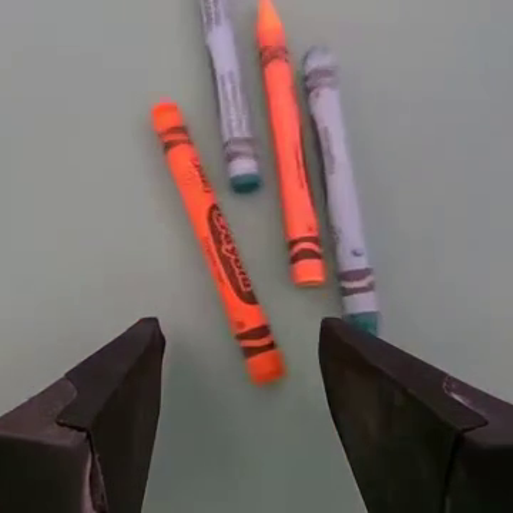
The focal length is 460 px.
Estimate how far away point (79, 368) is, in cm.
7.8
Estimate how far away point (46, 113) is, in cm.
13.7
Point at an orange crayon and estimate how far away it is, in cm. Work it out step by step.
Position in the image: (215, 238)
Edge pixels: (159, 103), (272, 382)
Span in pixels = √((272 − 159)² + (382 − 103)²) = 301 px
True span ≈ 8.2 cm
Depth = focal length × true span ÷ span in pixels = 460 × 8.2 ÷ 301 = 12.5 cm
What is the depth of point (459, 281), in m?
0.125
